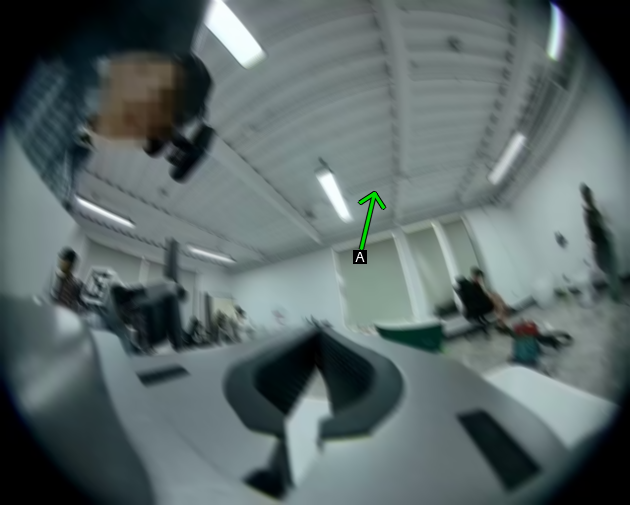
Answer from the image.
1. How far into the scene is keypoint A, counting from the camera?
Its depth is about 8.0 feet.
